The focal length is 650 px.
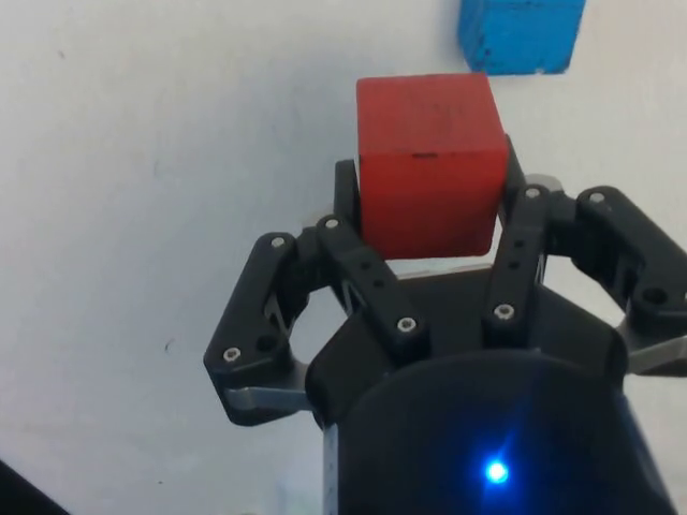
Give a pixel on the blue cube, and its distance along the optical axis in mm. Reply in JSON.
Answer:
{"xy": [520, 34], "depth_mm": 323}

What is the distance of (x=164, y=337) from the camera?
0.529m

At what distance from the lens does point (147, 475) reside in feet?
2.180

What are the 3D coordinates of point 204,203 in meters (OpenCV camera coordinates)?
(-0.096, -0.045, 0.443)

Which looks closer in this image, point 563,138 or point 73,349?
point 563,138

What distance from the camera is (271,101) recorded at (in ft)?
1.293

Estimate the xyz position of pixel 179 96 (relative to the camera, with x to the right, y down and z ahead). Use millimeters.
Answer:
(-98, -103, 389)

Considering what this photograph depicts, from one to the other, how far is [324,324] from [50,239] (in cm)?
21.0

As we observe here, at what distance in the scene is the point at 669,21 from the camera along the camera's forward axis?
374 mm

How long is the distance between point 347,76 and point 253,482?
1.502ft

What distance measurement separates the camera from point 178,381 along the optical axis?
0.567 metres

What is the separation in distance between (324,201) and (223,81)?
10.5 centimetres

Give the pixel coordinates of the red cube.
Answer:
(430, 161)

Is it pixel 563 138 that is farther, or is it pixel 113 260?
pixel 113 260

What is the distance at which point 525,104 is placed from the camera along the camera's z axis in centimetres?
40.4

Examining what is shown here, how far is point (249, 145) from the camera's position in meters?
0.414

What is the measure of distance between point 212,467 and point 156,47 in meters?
0.436

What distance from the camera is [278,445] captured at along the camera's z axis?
25.22 inches

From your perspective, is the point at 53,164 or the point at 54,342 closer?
the point at 53,164
